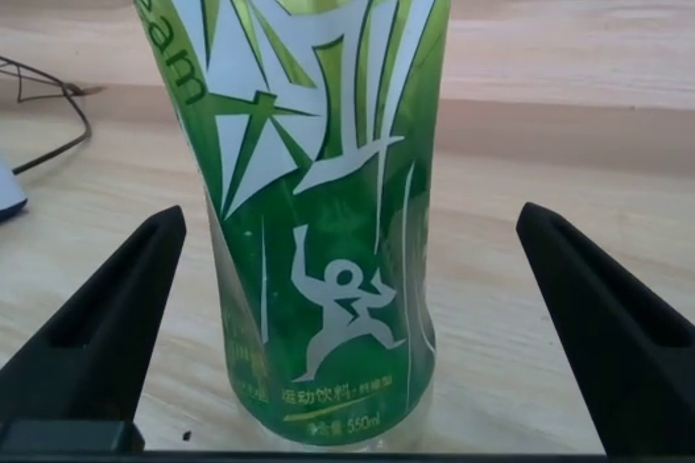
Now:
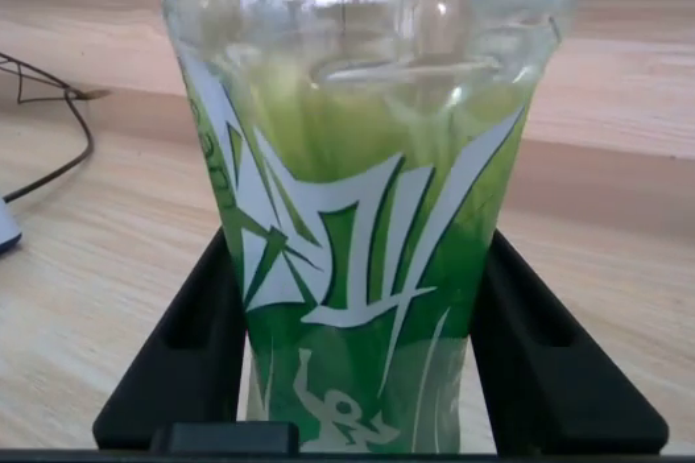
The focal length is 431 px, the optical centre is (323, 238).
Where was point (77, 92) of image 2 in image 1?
[74, 89]
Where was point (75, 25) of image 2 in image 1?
[70, 26]
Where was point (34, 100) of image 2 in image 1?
[34, 98]
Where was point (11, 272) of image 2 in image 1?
[19, 231]
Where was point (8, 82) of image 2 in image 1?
[8, 85]
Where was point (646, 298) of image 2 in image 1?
[595, 215]
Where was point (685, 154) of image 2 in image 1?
[643, 105]
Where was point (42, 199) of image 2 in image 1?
[45, 175]
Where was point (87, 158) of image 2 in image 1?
[85, 141]
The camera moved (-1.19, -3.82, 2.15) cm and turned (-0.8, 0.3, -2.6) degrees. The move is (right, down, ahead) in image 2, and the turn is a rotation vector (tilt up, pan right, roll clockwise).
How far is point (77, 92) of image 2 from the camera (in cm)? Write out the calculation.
In image 1: (74, 89)
Lens distortion: small
With the camera's turn undone = (74, 89) rotated by (0.8, -0.3, 2.6) degrees = (77, 70)
Parallax in y = 70 - 92 = -22 px
Pixels from centre = 70 - 238 = -168 px
Depth = (focal length * move down - pixels from centre * move ahead) / parallax = (431 * (-3.82) - (-168) * 2.15) / (-22) = (-1646.42 - (-361.2)) / (-22) = -1285.22 / (-22) = 58.4 cm
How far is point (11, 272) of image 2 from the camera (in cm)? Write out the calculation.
In image 1: (19, 231)
Lens distortion: small
With the camera's turn undone = (19, 231) rotated by (0.8, -0.3, 2.6) degrees = (16, 211)
Parallax in y = 211 - 272 = -61 px
Pixels from centre = 211 - 238 = -27 px
Depth = (focal length * move down - pixels from centre * move ahead) / parallax = (431 * (-3.82) - (-27) * 2.15) / (-61) = (-1646.42 - (-58.05)) / (-61) = -1588.37 / (-61) = 26.0 cm
